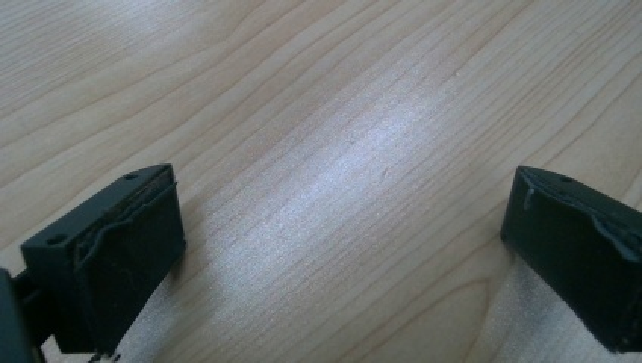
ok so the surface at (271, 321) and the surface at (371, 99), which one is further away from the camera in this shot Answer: the surface at (371, 99)
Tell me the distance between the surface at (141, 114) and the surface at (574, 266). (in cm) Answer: ~13 centimeters
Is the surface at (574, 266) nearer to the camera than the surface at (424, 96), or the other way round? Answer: the surface at (574, 266)
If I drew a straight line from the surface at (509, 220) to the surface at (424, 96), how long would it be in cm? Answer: ~5 centimeters
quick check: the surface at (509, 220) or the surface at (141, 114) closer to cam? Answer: the surface at (509, 220)
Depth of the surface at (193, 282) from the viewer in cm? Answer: ~9 centimeters
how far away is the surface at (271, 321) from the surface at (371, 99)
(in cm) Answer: ~8 centimeters
